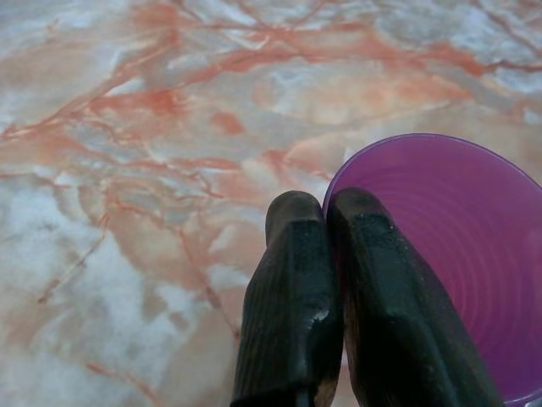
Q: Range to the purple plastic cup at pixel (441, 254) (centimetres)?
A: approximately 14 cm
Q: how far apart pixel (429, 147) and the purple plastic cup at pixel (441, 254)
Measure in centimetres.
A: approximately 5 cm
Q: Along the camera's viewing axis, how much farther is pixel (216, 214) than pixel (444, 164) (centimetres)?
A: approximately 7 cm
Q: How much distance separates the camera from pixel (93, 373) (centimetres)?
A: approximately 14 cm
